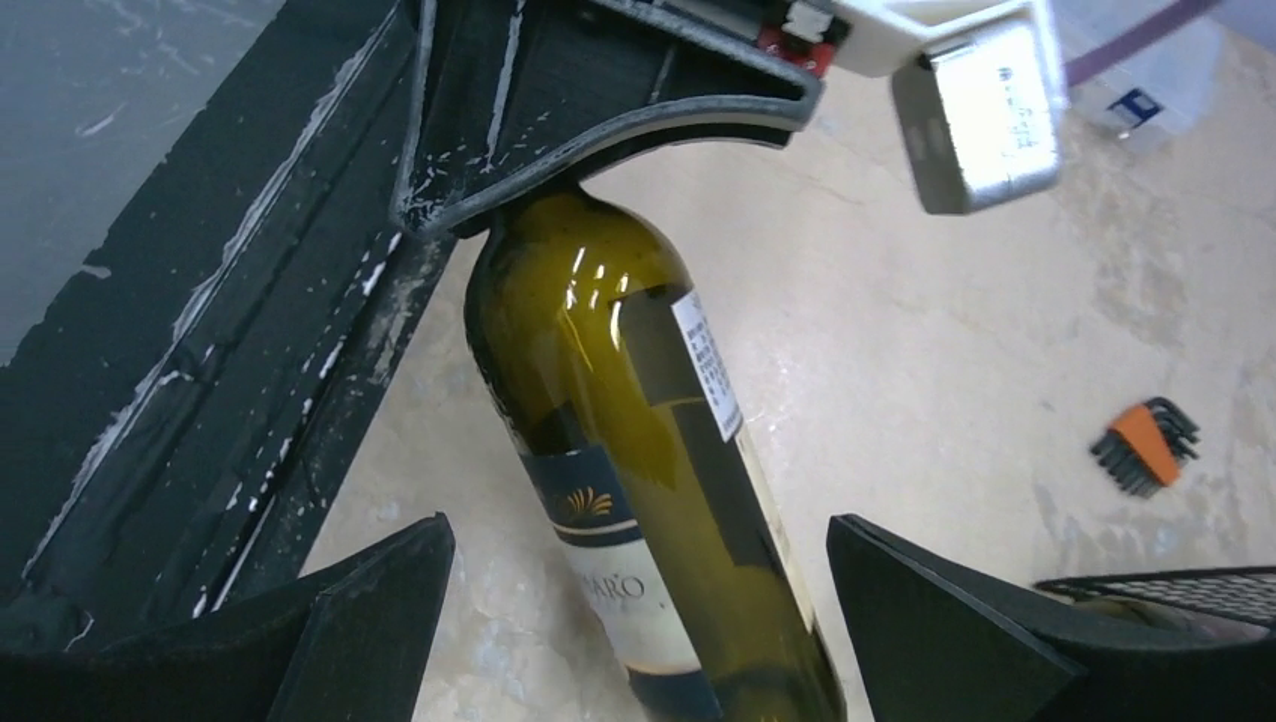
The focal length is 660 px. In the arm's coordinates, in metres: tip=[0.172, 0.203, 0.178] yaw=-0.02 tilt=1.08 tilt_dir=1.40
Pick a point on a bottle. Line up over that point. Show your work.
Bottle: at (587, 331)
Going straight down, the gripper lands at: (589, 545)
Offset right in the image ≈ -0.009 m
Offset up in the image ≈ 0.055 m
Image right, in the arm's axes = (cos(yaw), sin(yaw)) = (cos(-0.02), sin(-0.02)) = (1.000, -0.020)
Image up, in the arm's axes = (-sin(yaw), cos(yaw)) = (0.020, 1.000)
Move = offset right · image right + offset up · image up = -0.009 · (1.000, -0.020) + 0.055 · (0.020, 1.000) = (-0.008, 0.055) m
Target = tip + move = (0.172, 0.203) + (-0.008, 0.055) = (0.164, 0.258) m
Distance to move = √((-0.008)² + 0.055²) = 0.056 m
Already lined up (within 0.02 m)? 0.056 ≥ 0.02, so no
